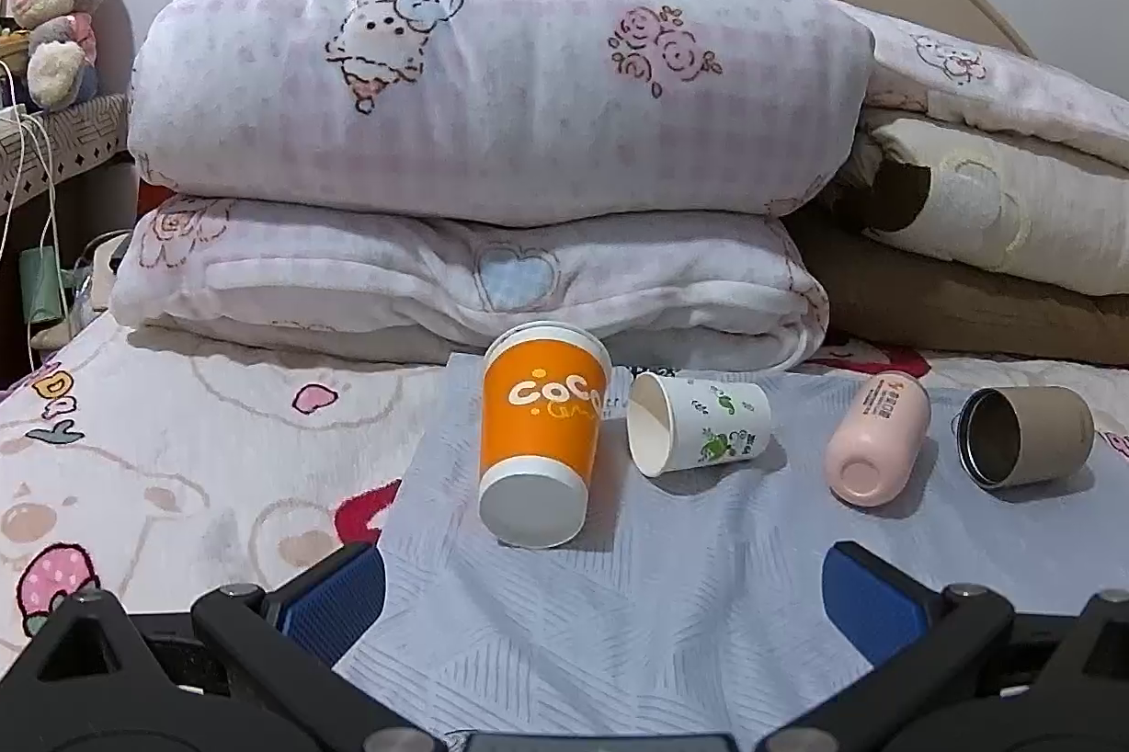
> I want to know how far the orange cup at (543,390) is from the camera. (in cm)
40 centimeters.
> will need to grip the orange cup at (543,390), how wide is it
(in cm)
7 centimeters.
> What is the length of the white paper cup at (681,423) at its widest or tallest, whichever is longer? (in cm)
10 centimeters.
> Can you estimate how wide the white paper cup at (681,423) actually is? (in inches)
2 inches.
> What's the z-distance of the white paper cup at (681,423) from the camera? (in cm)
41 centimeters.
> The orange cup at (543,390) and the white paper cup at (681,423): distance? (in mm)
85 millimeters.
